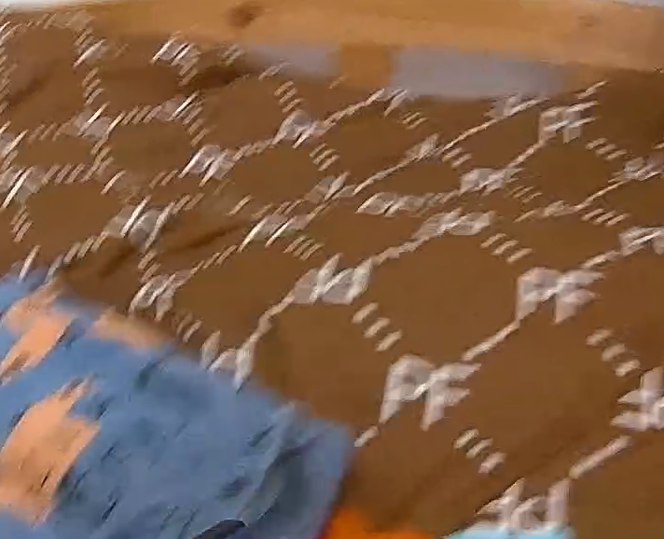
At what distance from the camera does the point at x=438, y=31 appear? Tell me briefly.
Seen from the camera, the point at x=438, y=31 lies at a depth of 543 mm.
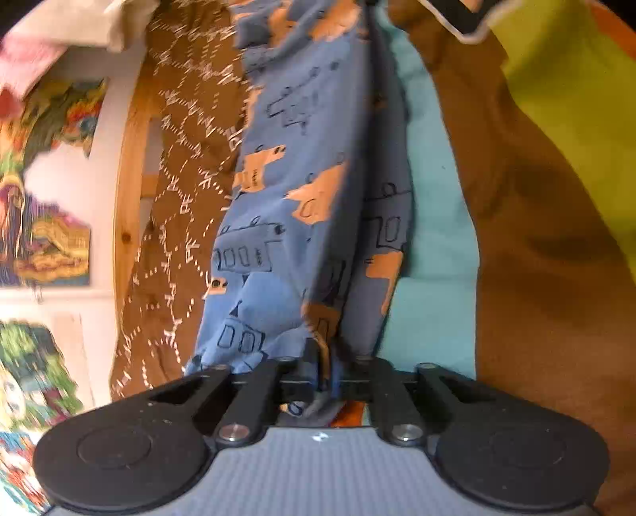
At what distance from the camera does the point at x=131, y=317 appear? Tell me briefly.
Seen from the camera, the point at x=131, y=317 lies at a depth of 368 mm.
